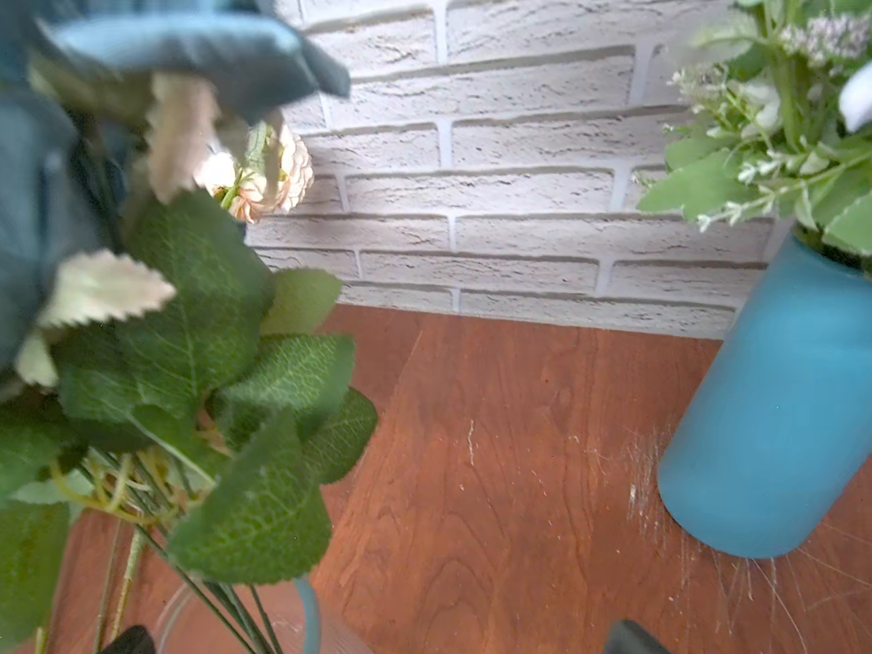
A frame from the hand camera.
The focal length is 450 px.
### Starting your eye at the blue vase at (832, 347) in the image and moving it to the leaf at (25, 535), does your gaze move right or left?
left

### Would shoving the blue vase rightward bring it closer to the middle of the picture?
no

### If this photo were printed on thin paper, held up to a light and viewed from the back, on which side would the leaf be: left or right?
right

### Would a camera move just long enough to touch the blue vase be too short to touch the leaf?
no

